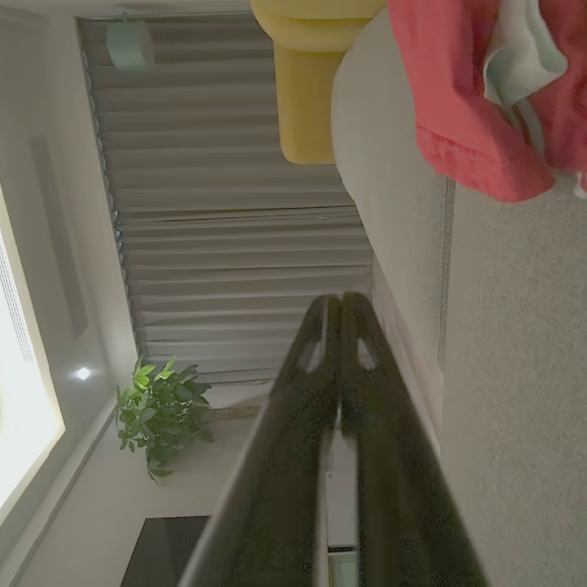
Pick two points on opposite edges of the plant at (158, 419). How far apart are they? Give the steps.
True size ≈ 60.9 cm
Endpoints: (117, 422), (205, 417)
Size in pixels = √((205 − 117)² + (422 − 417)²) = 88 px
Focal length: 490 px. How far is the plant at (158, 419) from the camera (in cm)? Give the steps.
Depth = focal length × true size ÷ size in pixels = 490 × 60.9 ÷ 88 = 339.1 cm
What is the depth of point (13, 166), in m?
3.02
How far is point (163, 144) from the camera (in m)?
3.61
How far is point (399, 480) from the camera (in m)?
0.06
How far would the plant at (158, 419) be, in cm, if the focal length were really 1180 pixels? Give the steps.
Depth = focal length × true size ÷ size in pixels = 1180 × 60.9 ÷ 88 = 816.6 cm
